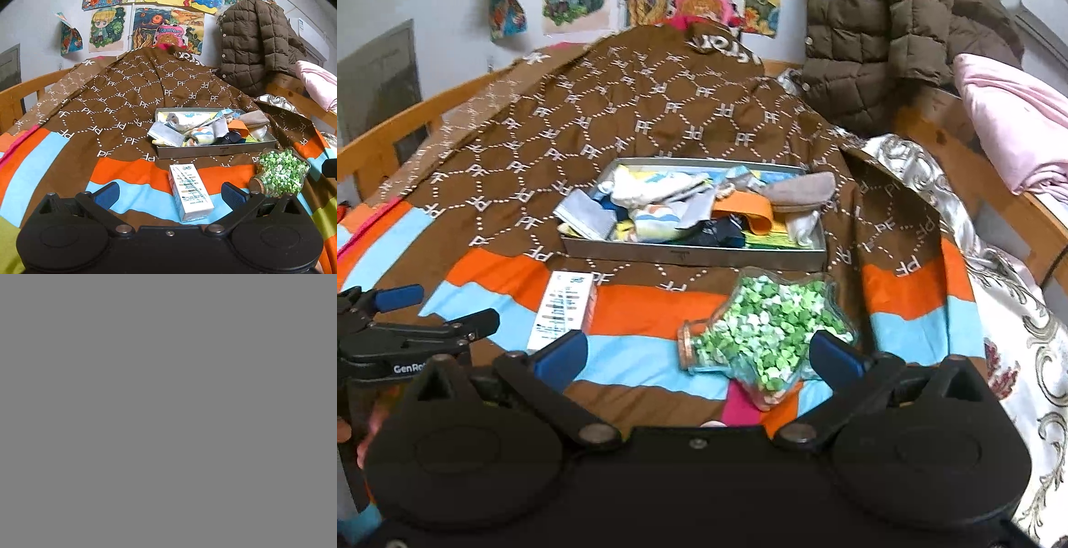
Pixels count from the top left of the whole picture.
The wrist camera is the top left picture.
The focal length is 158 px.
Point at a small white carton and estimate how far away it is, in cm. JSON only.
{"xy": [190, 193], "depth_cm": 26.8}
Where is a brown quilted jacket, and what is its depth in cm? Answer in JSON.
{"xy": [257, 42], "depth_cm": 64.7}
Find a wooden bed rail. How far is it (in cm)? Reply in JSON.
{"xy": [295, 94], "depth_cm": 53.9}
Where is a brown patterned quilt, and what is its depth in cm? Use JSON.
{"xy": [131, 88], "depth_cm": 55.0}
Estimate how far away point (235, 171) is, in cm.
35.6
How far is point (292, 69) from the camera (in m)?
0.580
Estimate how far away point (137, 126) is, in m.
0.465
